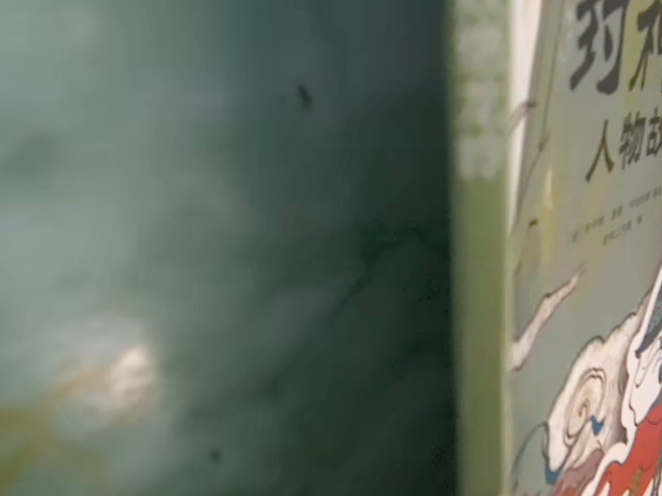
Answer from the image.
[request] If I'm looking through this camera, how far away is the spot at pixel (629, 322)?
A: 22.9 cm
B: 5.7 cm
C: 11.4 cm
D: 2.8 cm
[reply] C
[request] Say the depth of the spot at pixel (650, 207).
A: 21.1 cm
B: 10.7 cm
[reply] B
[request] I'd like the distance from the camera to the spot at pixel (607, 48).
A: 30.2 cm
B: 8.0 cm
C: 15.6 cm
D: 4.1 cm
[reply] B
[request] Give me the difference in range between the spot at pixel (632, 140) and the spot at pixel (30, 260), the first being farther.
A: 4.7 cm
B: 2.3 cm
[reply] A
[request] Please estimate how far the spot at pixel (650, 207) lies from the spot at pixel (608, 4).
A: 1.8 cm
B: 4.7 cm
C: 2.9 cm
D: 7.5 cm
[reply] B
